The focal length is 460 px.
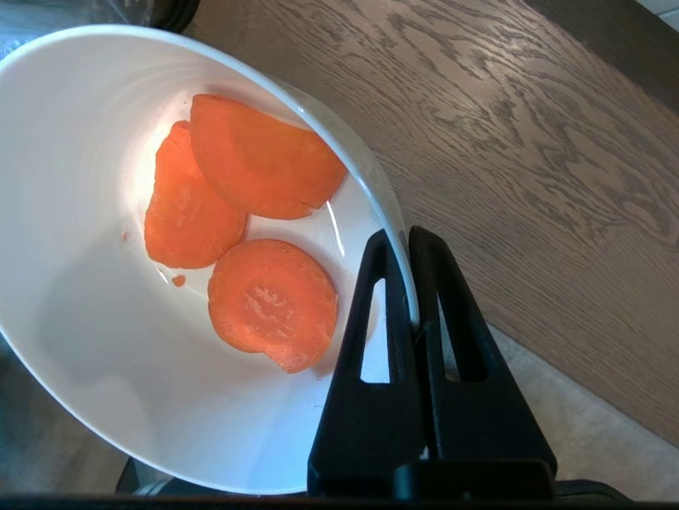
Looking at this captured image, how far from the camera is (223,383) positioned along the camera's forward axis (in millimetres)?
160

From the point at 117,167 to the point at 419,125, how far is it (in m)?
0.606

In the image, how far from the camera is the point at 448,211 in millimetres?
732

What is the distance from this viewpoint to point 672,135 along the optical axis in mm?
633

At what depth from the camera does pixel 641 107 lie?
2.063 ft

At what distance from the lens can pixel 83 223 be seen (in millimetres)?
146

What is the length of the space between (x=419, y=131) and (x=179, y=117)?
60.3 cm

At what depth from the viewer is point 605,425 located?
814mm

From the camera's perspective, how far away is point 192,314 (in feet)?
0.551

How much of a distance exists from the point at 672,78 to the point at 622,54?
8.1 centimetres

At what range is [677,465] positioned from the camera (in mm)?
816

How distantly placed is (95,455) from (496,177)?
1050 millimetres

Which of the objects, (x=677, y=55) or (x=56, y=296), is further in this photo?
(x=677, y=55)

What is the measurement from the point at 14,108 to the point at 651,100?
0.759 metres

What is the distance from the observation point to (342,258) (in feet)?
0.468

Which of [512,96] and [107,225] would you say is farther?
[512,96]

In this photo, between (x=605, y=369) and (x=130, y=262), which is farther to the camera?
(x=605, y=369)

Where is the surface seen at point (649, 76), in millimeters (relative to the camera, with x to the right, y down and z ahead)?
(443, -254, 614)

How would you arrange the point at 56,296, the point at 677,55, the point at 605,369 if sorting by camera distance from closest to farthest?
the point at 56,296
the point at 677,55
the point at 605,369

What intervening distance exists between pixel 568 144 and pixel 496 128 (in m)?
0.111

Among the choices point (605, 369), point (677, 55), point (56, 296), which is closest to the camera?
point (56, 296)

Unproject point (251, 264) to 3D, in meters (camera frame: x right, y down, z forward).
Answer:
(-0.027, 0.003, 0.144)

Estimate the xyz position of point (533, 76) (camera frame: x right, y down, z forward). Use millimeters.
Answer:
(283, -259, 642)
